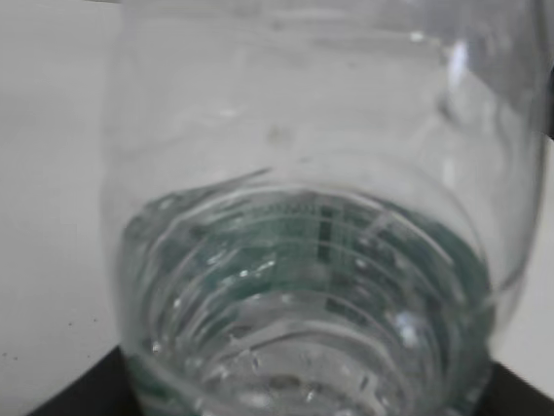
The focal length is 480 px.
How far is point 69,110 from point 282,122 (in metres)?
0.14

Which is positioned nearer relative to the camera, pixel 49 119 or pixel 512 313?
pixel 512 313

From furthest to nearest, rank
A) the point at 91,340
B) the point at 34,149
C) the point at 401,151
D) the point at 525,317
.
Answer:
the point at 401,151, the point at 34,149, the point at 525,317, the point at 91,340

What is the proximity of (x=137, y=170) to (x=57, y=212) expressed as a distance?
5.3cm

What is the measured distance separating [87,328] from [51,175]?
0.11 metres

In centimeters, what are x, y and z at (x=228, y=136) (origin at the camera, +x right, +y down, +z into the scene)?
(-3.2, -4.7, 31.7)

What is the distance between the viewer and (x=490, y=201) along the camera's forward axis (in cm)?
28.5

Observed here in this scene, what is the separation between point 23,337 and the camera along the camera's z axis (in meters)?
0.17

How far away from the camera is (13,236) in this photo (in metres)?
0.22

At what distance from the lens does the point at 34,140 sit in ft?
0.95

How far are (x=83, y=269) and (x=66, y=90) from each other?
0.655 ft

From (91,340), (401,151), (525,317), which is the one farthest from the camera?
(401,151)

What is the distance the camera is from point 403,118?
36.9 cm

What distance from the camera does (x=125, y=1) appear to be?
568 millimetres

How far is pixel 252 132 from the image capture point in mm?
325

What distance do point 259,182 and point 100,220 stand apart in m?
0.09

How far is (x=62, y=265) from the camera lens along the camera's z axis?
20.5cm

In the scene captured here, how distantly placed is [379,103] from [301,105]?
0.07 meters

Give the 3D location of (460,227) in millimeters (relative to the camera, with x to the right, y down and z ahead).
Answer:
(99, 10, 259)

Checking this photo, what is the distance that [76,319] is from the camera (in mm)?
182

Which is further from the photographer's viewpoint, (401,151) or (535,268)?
(401,151)

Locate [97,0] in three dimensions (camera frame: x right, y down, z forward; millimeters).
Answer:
(-225, -261, 604)

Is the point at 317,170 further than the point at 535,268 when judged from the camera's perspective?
Yes
